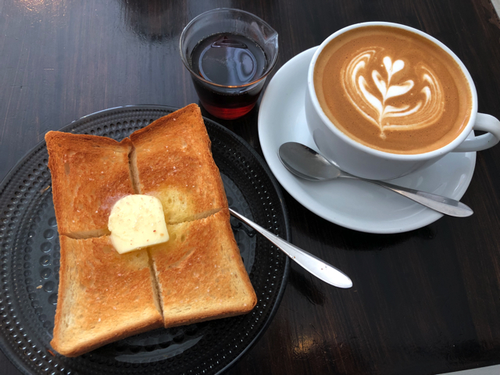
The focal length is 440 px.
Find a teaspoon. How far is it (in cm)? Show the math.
Location: (328, 170)
Opposite edges: (278, 153), (472, 212)
Apparent span = √((472 − 278)² + (212 − 153)²) = 203 px
Physical span ≈ 12.5 cm
Depth = focal length × physical span / apparent span = 440 × 12.5 / 203 = 27.1 cm
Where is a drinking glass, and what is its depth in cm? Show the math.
Location: (228, 59)
Opposite edges: (226, 8), (230, 119)
Apparent span = √((230 − 226)² + (119 − 8)²) = 111 px
Physical span ≈ 7.3 cm
Depth = focal length × physical span / apparent span = 440 × 7.3 / 111 = 28.9 cm
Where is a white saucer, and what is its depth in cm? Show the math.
Location: (344, 191)
Opposite edges: (258, 112), (458, 219)
Apparent span = √((458 − 258)² + (219 − 112)²) = 227 px
Physical span ≈ 14.2 cm
Depth = focal length × physical span / apparent span = 440 × 14.2 / 227 = 27.5 cm
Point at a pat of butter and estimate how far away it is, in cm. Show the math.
Location: (137, 223)
Opposite edges: (111, 239), (162, 208)
Apparent span = √((162 − 111)² + (239 − 208)²) = 60 px
Physical span ≈ 3.4 cm
Depth = focal length × physical span / apparent span = 440 × 3.4 / 60 = 24.9 cm
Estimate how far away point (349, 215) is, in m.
0.264
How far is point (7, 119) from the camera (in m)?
0.293
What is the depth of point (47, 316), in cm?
24.3
